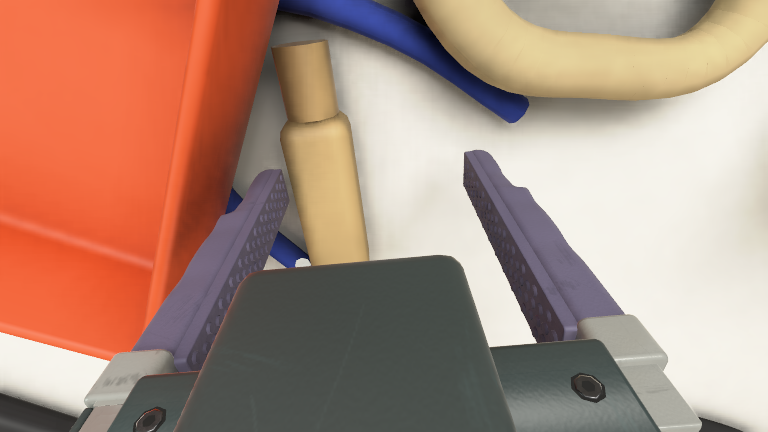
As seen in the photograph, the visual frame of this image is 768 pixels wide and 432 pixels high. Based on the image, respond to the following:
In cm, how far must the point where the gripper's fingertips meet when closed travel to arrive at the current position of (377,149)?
3.2

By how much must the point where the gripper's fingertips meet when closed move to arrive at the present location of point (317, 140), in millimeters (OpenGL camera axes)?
(-24, 15, 8)

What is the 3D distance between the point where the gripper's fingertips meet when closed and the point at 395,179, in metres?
0.038

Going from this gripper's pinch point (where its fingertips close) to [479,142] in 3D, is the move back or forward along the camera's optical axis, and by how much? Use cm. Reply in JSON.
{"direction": "forward", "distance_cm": 2.9}

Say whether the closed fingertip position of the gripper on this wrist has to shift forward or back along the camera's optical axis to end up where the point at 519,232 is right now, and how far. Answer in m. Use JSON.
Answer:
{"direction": "back", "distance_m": 0.060}

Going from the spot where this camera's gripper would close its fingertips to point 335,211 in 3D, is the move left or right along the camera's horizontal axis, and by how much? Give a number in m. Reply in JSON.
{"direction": "left", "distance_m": 0.019}

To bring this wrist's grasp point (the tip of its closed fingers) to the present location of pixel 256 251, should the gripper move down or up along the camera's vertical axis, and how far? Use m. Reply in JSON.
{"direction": "down", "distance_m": 0.030}

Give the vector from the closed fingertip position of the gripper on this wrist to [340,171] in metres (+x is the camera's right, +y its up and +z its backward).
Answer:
(-0.015, 0.002, 0.000)

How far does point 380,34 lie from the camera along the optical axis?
156 mm

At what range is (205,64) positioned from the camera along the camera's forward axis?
98 mm

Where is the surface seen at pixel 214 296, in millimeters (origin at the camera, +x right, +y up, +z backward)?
(-44, -21, -96)

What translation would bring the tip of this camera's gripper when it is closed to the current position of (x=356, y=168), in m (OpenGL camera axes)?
(-0.009, 0.006, -0.016)

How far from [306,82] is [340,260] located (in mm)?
89

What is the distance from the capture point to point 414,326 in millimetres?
40

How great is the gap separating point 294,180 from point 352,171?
0.089 ft

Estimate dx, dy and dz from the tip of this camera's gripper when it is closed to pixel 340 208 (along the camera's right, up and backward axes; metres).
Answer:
(-0.016, -0.014, -0.009)

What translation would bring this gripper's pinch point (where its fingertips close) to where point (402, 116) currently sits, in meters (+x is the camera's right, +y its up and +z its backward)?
(0.014, 0.033, -0.019)

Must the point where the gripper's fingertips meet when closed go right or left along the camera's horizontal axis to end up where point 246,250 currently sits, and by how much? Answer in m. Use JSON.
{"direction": "left", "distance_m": 0.039}

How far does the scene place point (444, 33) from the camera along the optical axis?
13.7 cm

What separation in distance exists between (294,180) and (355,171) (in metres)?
0.029
